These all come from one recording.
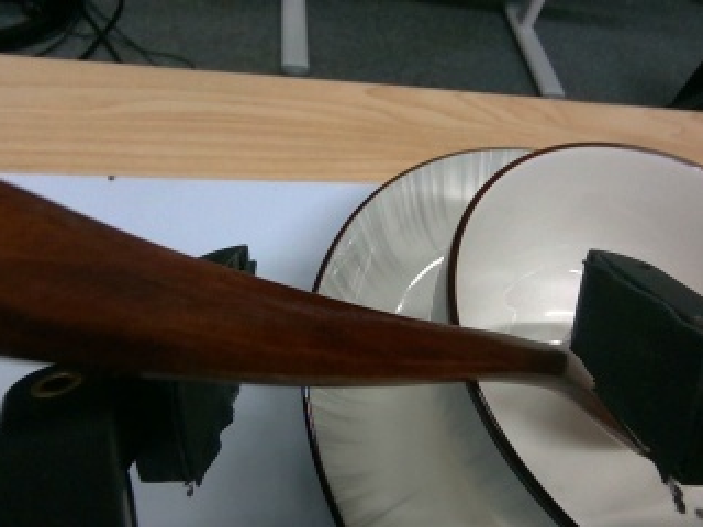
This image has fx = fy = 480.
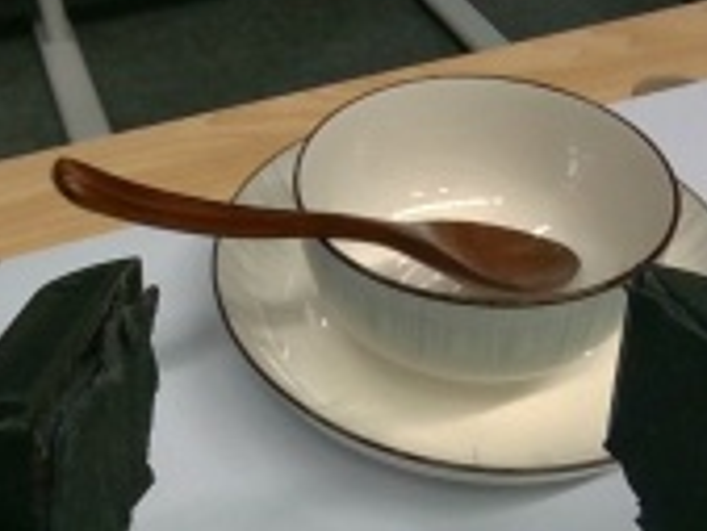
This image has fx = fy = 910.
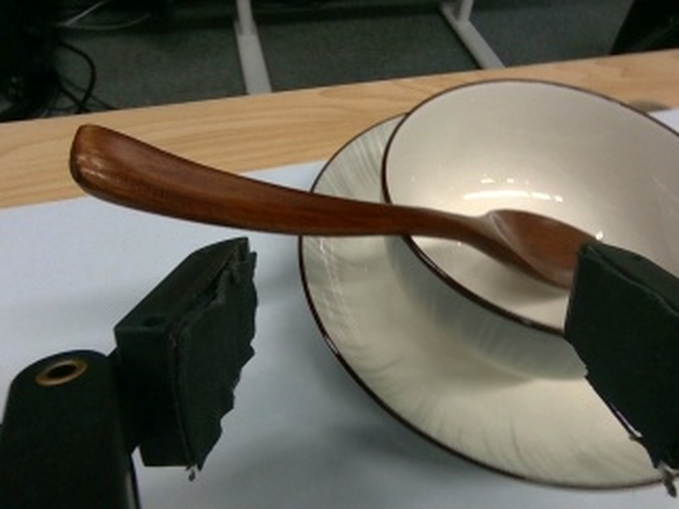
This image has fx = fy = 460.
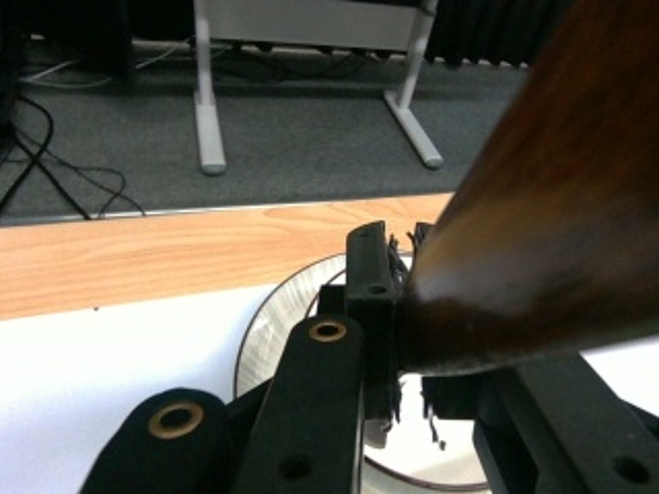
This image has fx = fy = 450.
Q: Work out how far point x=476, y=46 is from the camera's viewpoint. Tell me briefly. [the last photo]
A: Close to 216.7 centimeters.
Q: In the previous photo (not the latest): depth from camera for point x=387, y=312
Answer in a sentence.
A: It's roughly 18.1 centimeters from the lens.
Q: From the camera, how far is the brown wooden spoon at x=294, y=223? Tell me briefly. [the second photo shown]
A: Roughly 25.0 centimeters.
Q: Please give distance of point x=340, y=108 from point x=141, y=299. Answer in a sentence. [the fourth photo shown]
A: I get 158.9 centimeters.
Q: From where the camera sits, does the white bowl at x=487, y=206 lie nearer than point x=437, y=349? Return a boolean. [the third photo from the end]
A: False
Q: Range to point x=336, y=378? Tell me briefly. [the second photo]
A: Somewhere near 30.0 centimeters.
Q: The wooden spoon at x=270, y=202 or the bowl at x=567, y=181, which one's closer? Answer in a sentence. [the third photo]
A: It looks like the wooden spoon is nearer.
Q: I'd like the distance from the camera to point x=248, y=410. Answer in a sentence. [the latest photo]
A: Point x=248, y=410 sits about 6.8 centimeters away.
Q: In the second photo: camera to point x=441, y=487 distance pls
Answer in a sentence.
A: That's 28.1 centimeters.
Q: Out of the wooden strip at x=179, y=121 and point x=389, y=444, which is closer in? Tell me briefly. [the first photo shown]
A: Closer: point x=389, y=444
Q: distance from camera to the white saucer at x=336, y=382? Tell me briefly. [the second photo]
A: About 29.8 centimeters.
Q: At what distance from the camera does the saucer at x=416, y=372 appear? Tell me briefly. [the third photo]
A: About 16.6 centimeters from the camera.
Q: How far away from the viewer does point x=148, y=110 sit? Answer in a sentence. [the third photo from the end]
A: It's roughly 156.9 centimeters from the lens.
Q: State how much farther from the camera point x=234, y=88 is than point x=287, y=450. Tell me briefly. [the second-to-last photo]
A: 121.0 centimeters, approximately.
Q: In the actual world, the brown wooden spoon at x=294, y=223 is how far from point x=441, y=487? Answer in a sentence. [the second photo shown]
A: The distance is about 9.6 centimeters.
